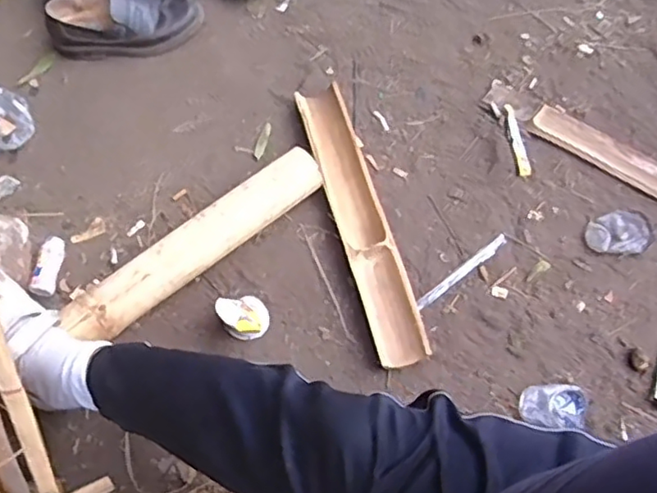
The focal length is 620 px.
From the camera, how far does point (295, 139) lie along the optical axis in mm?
1098

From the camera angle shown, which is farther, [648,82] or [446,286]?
[648,82]

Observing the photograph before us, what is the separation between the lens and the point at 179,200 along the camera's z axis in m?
1.045

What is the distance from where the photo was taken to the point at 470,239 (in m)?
1.018

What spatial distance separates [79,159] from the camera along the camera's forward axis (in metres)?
1.096

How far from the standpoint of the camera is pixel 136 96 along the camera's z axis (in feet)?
3.818

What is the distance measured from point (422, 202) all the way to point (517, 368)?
1.032 ft

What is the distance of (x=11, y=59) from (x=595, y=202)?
1.062 meters

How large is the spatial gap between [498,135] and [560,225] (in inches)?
7.57

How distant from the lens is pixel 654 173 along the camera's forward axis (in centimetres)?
106.1

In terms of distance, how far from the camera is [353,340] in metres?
0.935

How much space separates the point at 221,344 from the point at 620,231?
25.96 inches

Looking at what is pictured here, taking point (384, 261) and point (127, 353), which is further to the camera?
point (384, 261)

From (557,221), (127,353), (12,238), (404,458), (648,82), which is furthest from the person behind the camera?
(648,82)

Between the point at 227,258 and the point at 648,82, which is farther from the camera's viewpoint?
the point at 648,82

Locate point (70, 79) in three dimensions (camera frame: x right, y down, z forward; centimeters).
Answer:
(-47.1, -30.1, 116.6)

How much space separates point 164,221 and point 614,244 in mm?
728

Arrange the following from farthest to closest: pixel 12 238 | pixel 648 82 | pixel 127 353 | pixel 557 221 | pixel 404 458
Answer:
1. pixel 648 82
2. pixel 557 221
3. pixel 12 238
4. pixel 127 353
5. pixel 404 458

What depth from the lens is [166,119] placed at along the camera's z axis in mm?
1131

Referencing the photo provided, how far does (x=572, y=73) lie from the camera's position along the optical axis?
3.850 ft

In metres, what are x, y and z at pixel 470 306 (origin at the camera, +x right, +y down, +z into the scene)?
(0.221, 0.095, 0.961)

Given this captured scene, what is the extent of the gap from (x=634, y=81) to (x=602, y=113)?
0.105 metres

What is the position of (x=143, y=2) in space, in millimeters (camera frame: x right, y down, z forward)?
(-326, -426, 1134)
